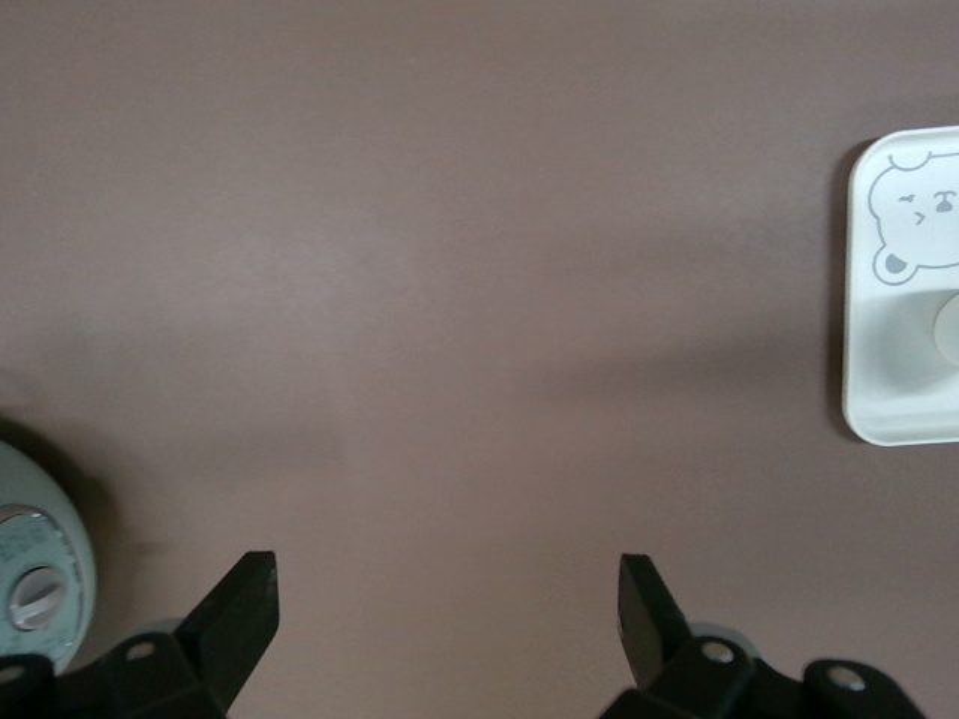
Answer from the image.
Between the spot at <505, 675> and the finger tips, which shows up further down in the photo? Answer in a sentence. In the photo, the spot at <505, 675> appears further down.
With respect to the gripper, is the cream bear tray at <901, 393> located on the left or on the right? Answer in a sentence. It's right for the cream bear tray at <901, 393>.
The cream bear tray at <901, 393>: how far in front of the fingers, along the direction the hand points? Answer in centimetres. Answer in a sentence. It's 26.7 centimetres.
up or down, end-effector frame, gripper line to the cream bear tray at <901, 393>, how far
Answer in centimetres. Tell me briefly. 1.9 centimetres up relative to the gripper axis.
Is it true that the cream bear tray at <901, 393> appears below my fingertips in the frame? No.
